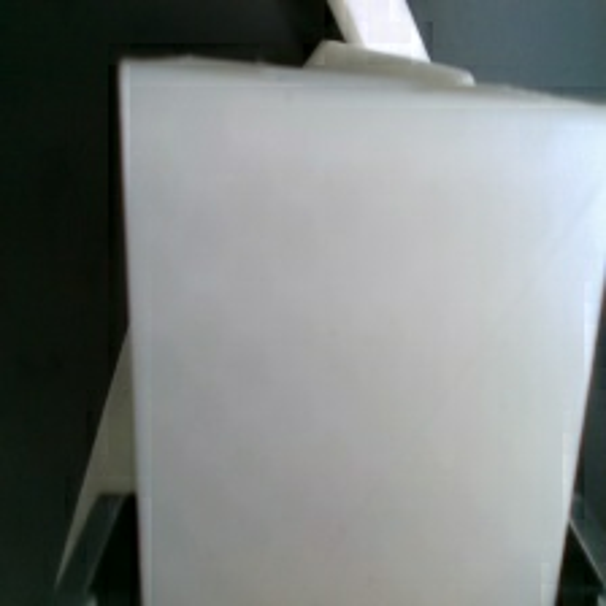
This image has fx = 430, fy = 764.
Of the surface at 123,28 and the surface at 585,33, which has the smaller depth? surface at 123,28
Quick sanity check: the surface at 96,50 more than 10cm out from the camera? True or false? true
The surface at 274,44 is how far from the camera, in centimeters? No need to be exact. 21
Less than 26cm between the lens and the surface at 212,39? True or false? true
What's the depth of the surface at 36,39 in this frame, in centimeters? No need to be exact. 19
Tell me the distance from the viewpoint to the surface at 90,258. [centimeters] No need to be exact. 21
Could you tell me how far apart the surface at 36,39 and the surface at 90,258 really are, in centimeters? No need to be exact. 6
